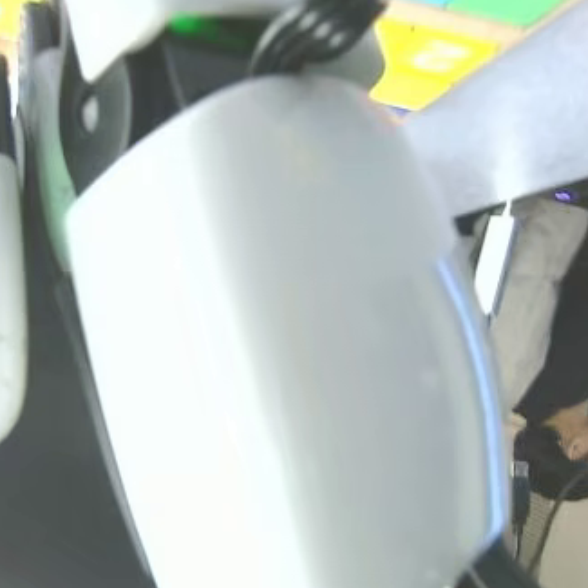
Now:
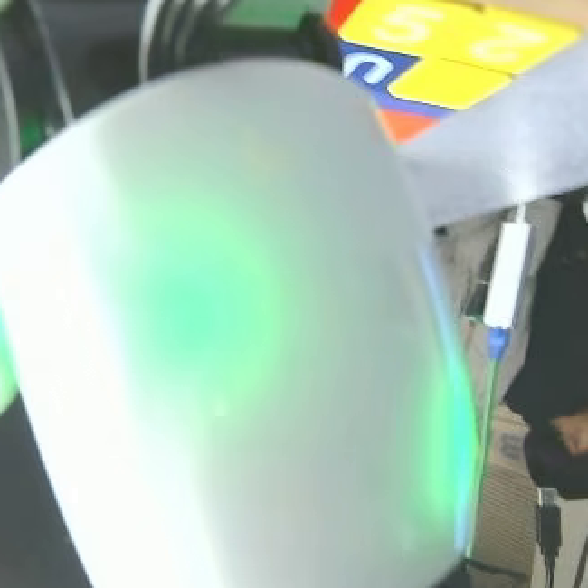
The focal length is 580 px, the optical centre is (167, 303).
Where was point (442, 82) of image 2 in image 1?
[396, 86]
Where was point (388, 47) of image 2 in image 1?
hidden
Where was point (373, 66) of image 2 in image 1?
hidden
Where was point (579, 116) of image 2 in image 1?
[542, 119]
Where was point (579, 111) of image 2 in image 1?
[540, 114]
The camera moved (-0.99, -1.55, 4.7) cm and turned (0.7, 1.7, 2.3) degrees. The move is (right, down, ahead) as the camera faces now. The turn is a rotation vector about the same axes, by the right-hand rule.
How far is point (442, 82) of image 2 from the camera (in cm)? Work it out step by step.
Same point in image 1: (396, 86)
Lens distortion: too large to triangulate
Depth ~ 19.5 cm
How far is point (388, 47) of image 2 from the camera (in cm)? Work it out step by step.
Same point in image 1: hidden, so can't triangulate
Depth ~ 17.6 cm
